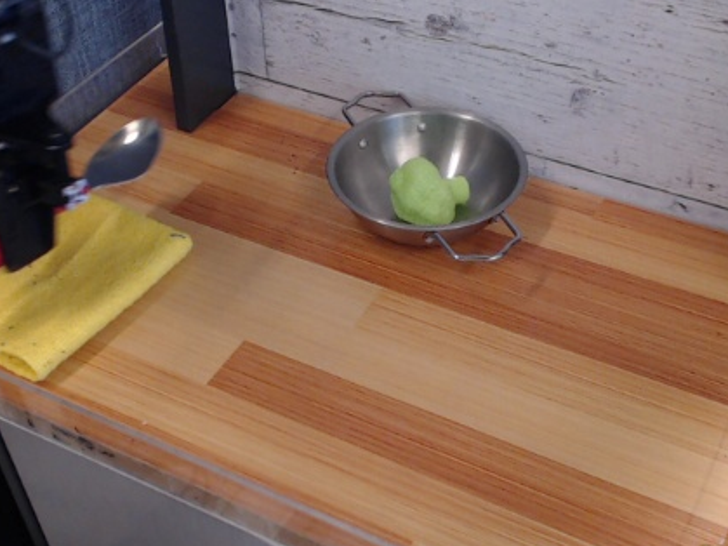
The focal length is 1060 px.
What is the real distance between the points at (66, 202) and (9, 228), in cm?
3.1
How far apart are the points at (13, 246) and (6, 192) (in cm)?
2.7
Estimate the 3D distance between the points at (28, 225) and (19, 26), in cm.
8.2
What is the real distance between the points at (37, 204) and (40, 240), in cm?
2.5
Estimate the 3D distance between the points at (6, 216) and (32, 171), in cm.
2.2
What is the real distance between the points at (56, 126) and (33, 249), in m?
0.063
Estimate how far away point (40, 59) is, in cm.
43.3
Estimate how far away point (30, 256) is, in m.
0.456
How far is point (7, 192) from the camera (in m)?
0.423
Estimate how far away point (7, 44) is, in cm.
41.6
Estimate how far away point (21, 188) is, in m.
0.427
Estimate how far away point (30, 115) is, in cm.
42.6
